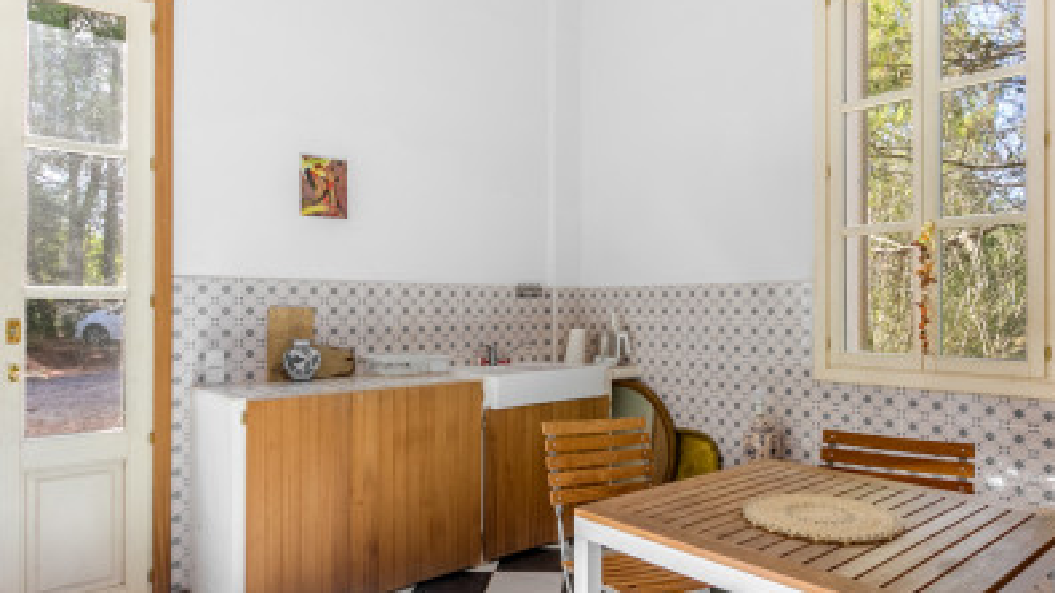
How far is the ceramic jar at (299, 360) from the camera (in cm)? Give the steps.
Edges: (301, 338), (301, 382)
Real size ~ 20.9 cm
Apparent size = 382 - 338 = 44 px
Focal length ~ 720 px
Distance = focal length * real size / apparent size = 720 * 20.9 / 44 = 342.0 cm
